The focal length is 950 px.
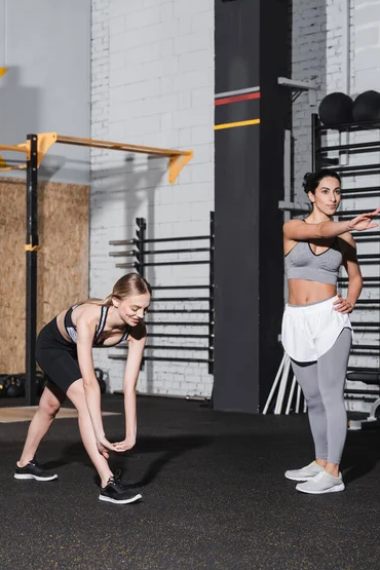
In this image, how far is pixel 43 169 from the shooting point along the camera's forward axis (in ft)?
32.1

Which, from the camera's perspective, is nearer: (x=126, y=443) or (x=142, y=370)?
(x=126, y=443)

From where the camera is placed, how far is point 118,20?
32.2ft

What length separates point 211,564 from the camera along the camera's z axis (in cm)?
294

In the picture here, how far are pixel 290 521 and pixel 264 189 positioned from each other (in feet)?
14.3

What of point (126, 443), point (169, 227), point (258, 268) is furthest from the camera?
point (169, 227)

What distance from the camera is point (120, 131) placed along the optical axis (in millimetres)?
9777

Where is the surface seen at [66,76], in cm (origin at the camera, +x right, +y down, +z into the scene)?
(-129, -218, 992)

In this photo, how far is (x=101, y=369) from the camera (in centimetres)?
985

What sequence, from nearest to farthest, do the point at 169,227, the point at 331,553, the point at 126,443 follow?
the point at 331,553 < the point at 126,443 < the point at 169,227

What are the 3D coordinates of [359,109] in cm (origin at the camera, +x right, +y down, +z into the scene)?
(132, -137, 739)

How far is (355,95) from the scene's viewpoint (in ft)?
25.7

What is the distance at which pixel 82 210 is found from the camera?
10.1 m

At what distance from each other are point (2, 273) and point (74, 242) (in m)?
0.92

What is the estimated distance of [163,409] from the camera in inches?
317

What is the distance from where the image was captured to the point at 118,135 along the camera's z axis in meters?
9.80

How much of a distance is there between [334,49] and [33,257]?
3.08m

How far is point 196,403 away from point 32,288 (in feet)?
6.03

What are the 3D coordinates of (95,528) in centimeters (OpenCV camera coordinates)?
(-34, 88, 345)

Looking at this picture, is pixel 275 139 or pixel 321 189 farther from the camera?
pixel 275 139

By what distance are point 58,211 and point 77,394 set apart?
6.07 metres

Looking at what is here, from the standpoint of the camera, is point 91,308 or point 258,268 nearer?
point 91,308

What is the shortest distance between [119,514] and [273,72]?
484 cm
